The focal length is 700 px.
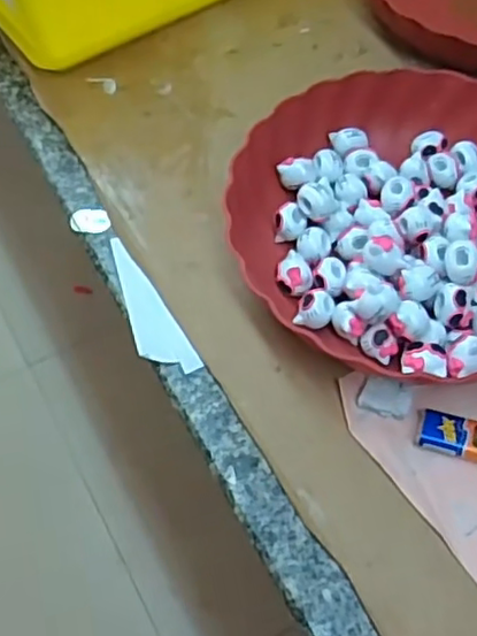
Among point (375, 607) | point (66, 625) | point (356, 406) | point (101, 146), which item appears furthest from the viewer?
point (66, 625)

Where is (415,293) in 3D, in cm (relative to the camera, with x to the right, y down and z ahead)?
(10.5, -1.4, 40.9)

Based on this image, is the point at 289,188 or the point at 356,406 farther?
the point at 289,188

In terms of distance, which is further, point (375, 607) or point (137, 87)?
point (137, 87)

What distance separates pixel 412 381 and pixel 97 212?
25.4cm

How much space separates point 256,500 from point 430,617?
10.8cm

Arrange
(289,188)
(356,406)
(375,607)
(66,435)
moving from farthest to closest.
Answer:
1. (66,435)
2. (289,188)
3. (356,406)
4. (375,607)

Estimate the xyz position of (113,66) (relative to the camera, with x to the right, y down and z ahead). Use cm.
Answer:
(-10.0, -20.3, 57.8)

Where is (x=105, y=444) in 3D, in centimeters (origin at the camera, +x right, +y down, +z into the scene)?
(-21.8, 20.9, 118.7)

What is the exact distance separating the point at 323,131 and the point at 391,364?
18.7 centimetres

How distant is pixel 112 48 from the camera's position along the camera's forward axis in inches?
23.02

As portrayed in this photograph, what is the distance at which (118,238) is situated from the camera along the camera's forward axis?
494 mm

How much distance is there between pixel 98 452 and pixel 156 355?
79.0 cm

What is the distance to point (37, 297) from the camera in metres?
1.37

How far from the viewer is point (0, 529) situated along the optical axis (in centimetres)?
113.6

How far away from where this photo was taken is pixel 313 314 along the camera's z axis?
41.9 centimetres

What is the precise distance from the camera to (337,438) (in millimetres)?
398

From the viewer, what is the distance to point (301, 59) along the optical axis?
0.58 meters

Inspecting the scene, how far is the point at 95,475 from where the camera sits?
3.833 ft

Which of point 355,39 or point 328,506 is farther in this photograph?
point 355,39

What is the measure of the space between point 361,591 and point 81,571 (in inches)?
33.00

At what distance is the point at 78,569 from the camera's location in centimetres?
110.4

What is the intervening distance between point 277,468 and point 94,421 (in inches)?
33.79
